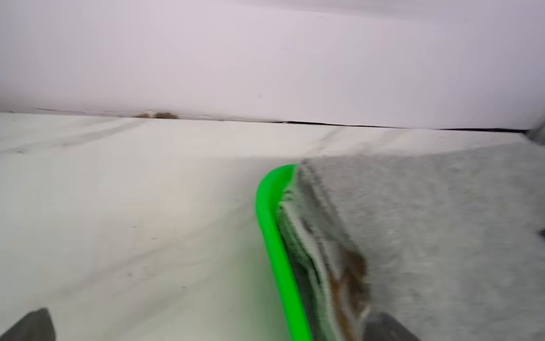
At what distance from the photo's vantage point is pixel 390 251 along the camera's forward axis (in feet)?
0.923

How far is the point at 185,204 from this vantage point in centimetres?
42.7

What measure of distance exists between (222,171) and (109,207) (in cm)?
17.2

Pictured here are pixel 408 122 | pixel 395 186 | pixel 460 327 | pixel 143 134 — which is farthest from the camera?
pixel 408 122

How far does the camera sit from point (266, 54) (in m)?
0.517

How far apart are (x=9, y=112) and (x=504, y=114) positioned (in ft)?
3.118

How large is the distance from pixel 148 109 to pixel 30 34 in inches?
8.06

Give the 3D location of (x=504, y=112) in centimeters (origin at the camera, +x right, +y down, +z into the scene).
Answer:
(45.7, -11.3, 74.0)

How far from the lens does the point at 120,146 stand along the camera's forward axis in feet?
1.527

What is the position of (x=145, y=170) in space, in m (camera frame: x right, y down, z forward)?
(-0.189, 0.000, 0.448)

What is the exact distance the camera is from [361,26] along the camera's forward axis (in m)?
0.524

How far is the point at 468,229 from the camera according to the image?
318mm

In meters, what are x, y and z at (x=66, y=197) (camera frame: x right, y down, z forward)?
(-0.271, 0.034, 0.381)

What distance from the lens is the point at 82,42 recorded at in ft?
1.419

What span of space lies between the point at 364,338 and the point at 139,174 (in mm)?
399

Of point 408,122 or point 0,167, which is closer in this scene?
point 0,167

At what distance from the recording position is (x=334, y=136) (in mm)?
627

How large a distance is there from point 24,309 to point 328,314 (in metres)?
0.294

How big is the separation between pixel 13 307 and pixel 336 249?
32.1cm

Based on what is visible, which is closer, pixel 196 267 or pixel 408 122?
pixel 196 267

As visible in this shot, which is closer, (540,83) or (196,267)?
(196,267)

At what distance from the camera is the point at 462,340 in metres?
0.250

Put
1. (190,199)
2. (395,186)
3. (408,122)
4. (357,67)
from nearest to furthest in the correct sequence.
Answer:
1. (395,186)
2. (190,199)
3. (357,67)
4. (408,122)
